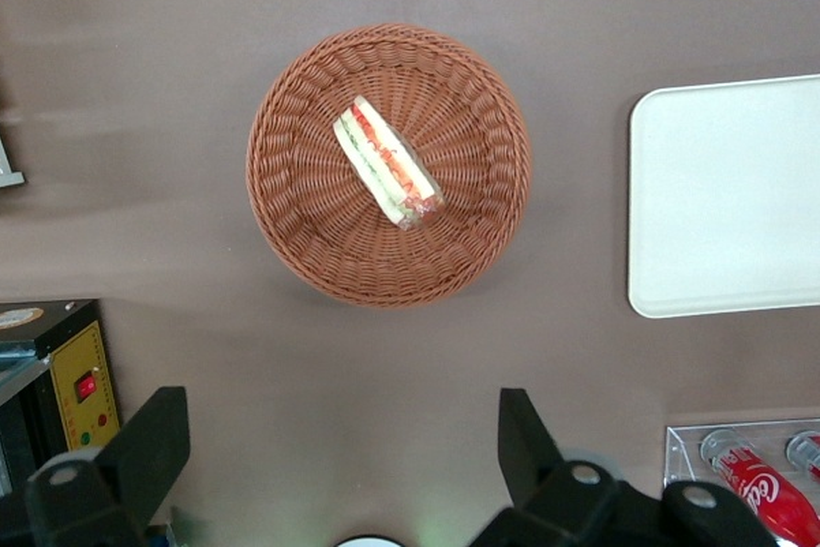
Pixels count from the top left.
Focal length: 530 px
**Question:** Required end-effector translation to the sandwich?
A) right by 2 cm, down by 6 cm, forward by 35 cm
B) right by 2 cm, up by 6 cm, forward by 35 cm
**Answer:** B) right by 2 cm, up by 6 cm, forward by 35 cm

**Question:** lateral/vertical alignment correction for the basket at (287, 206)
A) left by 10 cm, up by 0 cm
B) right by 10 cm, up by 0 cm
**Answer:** A) left by 10 cm, up by 0 cm

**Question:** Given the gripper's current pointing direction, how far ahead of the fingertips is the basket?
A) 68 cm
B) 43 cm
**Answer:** B) 43 cm

